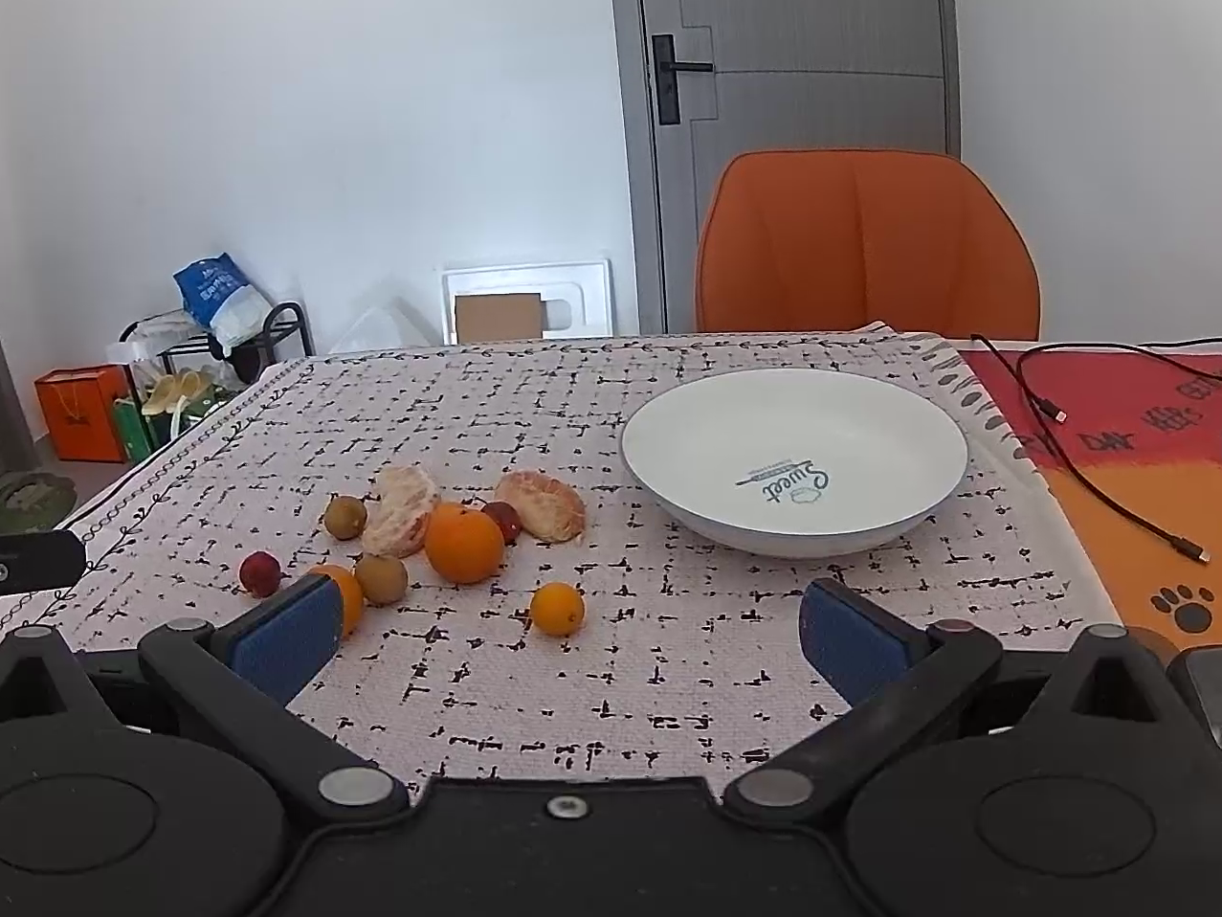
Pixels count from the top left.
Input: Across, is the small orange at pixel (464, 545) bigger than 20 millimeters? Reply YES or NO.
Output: YES.
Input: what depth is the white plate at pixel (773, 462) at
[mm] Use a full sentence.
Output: The depth of the white plate at pixel (773, 462) is 437 millimeters.
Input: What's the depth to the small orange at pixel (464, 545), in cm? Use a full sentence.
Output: The small orange at pixel (464, 545) appears at a camera distance of 35.7 centimeters.
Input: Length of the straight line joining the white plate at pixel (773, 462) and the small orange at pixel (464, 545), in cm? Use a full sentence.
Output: The distance from the white plate at pixel (773, 462) to the small orange at pixel (464, 545) is 20.2 centimeters.
